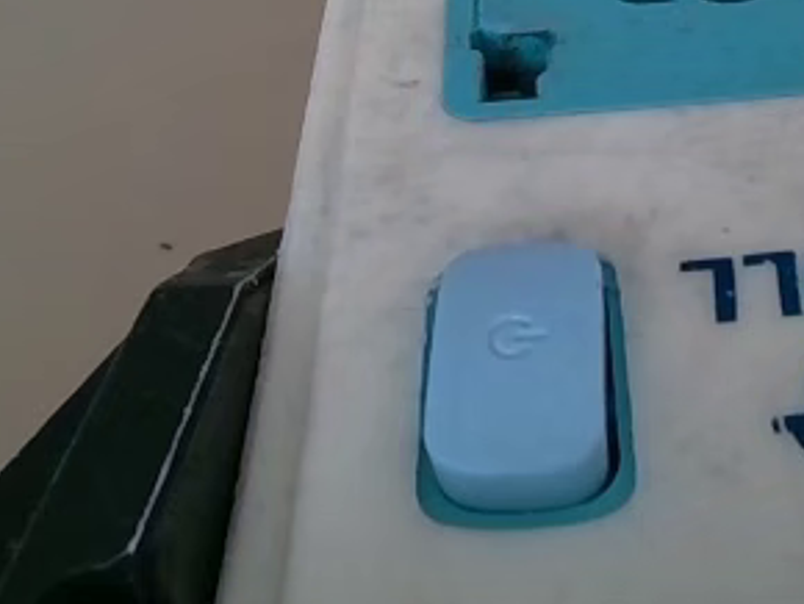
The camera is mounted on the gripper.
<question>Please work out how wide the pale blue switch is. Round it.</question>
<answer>Probably around 1 cm.</answer>
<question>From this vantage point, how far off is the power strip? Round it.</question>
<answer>It's 8 cm away.</answer>
